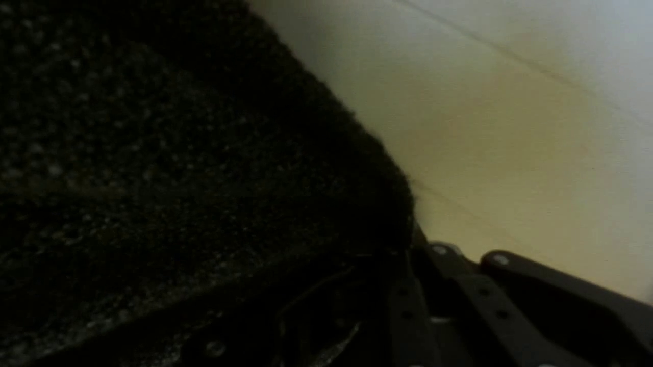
Q: Estimate how far point (330, 65) lies from point (478, 153) in the physical scene. Report lengths in cm.
A: 10.1 centimetres
Q: So how far away from us is point (330, 65) in this picture? Report lengths in cm.
A: 22.5 centimetres
Q: Give the depth of point (601, 271) relative to the camera. Report lengths in cm.
A: 20.1 centimetres
Q: Estimate depth: point (396, 310). Report lengths in cm.
A: 9.0 centimetres
Q: Would you say point (605, 229) sits under 40 centimetres away from the camera?
A: yes
Q: what depth is point (478, 153) at
Report lengths in cm.
A: 21.3 centimetres
Q: how far is it point (420, 33) to point (439, 39)
Report lengths in cm.
A: 1.1 centimetres
Q: the depth at point (420, 33)? Report lengths in cm.
A: 21.8 centimetres
